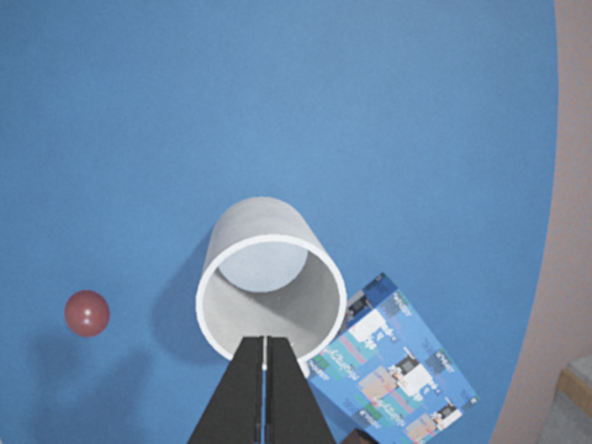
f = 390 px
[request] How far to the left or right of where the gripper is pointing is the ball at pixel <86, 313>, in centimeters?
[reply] 13.7 cm to the left.
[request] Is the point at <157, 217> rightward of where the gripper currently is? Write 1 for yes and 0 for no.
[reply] 0
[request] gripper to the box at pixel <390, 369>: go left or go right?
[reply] Right.
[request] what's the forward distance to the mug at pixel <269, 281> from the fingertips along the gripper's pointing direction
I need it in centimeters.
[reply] About 16.4 cm.
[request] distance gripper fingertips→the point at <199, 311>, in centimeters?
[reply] About 8.1 cm.
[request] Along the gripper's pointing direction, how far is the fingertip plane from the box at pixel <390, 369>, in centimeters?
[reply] About 12.8 cm.
